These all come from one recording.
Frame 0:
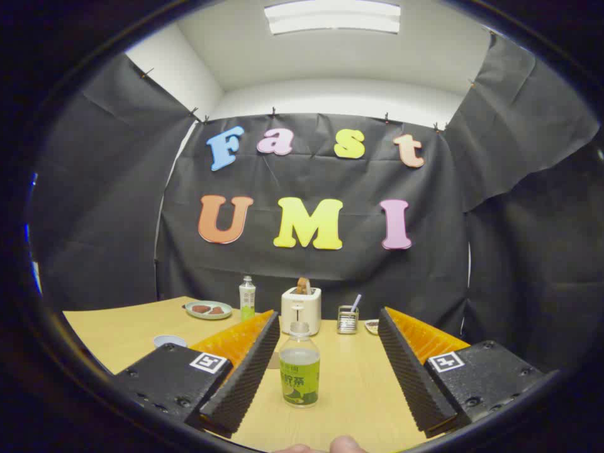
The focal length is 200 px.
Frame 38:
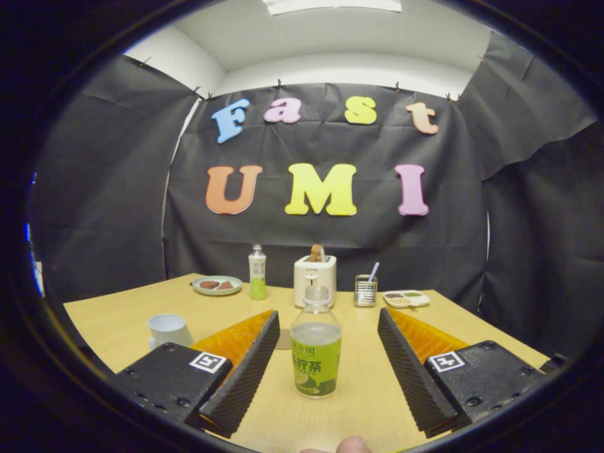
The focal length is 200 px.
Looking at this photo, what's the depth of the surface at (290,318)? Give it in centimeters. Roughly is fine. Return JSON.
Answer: {"answer_cm": 49}
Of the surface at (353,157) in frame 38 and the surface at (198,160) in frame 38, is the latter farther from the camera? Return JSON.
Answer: {"answer": true}
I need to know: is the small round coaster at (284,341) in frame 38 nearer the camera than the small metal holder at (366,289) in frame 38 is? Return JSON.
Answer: {"answer": true}
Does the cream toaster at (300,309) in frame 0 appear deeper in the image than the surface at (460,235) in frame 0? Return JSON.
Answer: {"answer": false}
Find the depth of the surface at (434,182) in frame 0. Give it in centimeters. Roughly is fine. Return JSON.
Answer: {"answer_cm": 91}
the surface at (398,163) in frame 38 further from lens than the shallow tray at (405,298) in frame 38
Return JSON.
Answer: {"answer": true}
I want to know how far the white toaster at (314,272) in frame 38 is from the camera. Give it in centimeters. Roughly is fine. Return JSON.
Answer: {"answer_cm": 56}
